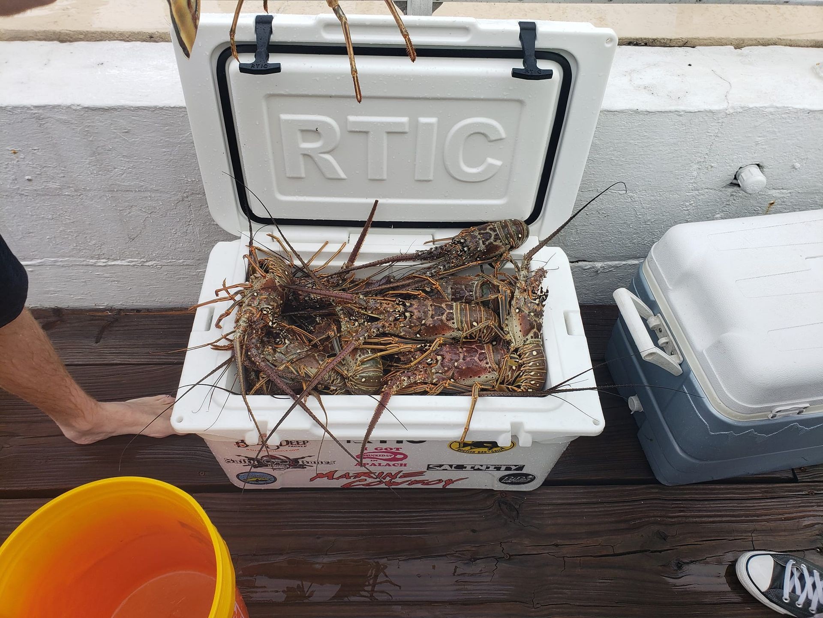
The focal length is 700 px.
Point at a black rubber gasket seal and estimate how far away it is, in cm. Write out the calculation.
Location: (386, 51)
Edges: (226, 133), (564, 118)
Apparent span = sqrt((564 - 226)**2 + (133 - 118)**2) = 338 px
Physical span ~ 54.2 cm
Distance from the camera = focal length * physical span / apparent span = 700 * 54.2 / 338 = 112.2 cm
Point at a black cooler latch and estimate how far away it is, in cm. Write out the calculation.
Location: (262, 49)
Edges: (259, 74), (265, 15)
Apparent span = sqrt((265 - 259)**2 + (74 - 15)**2) = 59 px
Physical span ~ 8.9 cm
Distance from the camera = focal length * physical span / apparent span = 700 * 8.9 / 59 = 105.6 cm
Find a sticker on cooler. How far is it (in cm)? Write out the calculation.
Location: (386, 478)
Edges: (310, 478), (465, 480)
Apparent span = sqrt((465 - 310)**2 + (480 - 478)**2) = 155 px
Physical span ~ 30.0 cm
Distance from the camera = focal length * physical span / apparent span = 700 * 30.0 / 155 = 135.5 cm
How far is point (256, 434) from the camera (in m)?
1.109
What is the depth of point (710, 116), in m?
1.387
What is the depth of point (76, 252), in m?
1.632
